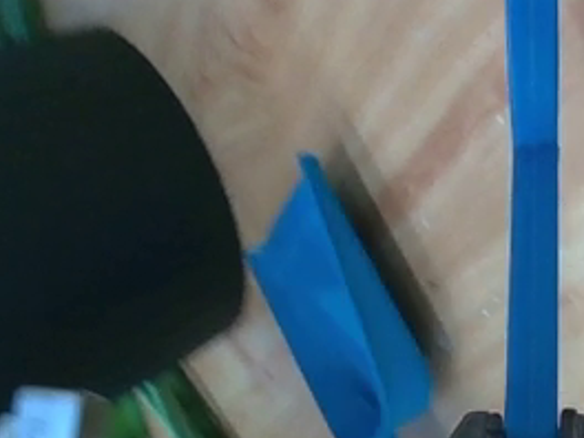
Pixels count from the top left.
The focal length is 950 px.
distant one of the spot at pixel <233, 160>, the spot at pixel <383, 184>: The spot at pixel <233, 160>
the spot at pixel <87, 253> to the spot at pixel <233, 160> straight line: 7.9 cm
estimated depth of the spot at pixel <87, 253>: 45.1 cm
distance between the spot at pixel <122, 372> and the spot at pixel <240, 76>: 15.6 cm
depth of the spot at pixel <290, 222>: 43.2 cm
sensor-to-spot at pixel <122, 372> distance: 48.5 cm
depth reading for the spot at pixel <240, 76>: 43.8 cm
distance between the spot at pixel <383, 184> and the spot at pixel <290, 222>: 6.9 cm
